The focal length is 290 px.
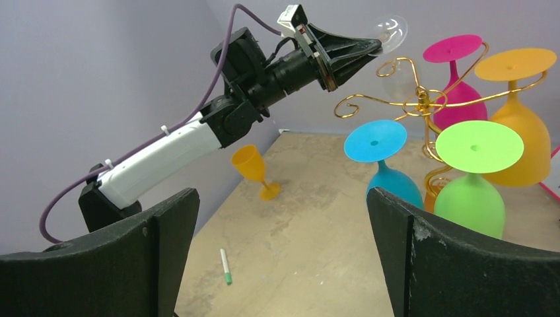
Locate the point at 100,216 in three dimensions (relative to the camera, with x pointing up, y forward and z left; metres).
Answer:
(-0.077, 0.408, 0.265)

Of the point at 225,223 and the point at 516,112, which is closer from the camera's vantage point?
the point at 516,112

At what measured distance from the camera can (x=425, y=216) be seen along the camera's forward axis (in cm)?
10.2

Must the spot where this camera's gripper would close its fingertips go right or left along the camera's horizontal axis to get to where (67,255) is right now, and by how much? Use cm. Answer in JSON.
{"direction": "left", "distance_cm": 4.6}

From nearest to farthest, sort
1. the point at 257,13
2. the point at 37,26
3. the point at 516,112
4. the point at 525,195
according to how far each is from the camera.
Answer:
the point at 516,112
the point at 525,195
the point at 37,26
the point at 257,13

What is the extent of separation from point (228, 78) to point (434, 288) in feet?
1.299

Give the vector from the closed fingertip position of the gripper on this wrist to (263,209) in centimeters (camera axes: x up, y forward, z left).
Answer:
(-12.3, 71.9, 6.4)

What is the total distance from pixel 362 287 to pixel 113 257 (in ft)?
1.890

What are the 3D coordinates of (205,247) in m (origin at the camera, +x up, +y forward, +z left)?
(-0.253, 0.863, 0.242)

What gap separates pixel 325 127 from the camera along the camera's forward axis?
102.3cm

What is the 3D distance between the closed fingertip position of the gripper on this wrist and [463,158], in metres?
0.224

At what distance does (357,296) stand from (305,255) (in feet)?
0.526

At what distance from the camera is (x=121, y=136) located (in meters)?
0.769

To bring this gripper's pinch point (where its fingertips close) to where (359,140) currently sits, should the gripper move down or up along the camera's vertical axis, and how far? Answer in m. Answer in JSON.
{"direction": "up", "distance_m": 0.043}

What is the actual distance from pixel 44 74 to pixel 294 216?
2.245ft

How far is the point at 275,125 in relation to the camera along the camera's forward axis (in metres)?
1.183

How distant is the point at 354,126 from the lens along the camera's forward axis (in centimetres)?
93.9

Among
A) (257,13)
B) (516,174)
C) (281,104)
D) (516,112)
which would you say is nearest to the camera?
(516,112)

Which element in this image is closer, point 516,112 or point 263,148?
point 516,112

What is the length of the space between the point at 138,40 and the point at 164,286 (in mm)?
849

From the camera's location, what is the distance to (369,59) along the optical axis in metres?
0.419

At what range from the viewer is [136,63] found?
780mm

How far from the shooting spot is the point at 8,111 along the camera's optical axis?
60.7 cm

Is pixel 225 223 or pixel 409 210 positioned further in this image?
pixel 225 223

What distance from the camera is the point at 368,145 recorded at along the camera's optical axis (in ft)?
1.150

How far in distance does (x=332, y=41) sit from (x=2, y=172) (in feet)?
2.392

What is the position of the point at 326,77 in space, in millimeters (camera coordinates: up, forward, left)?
(126, 421, -60)
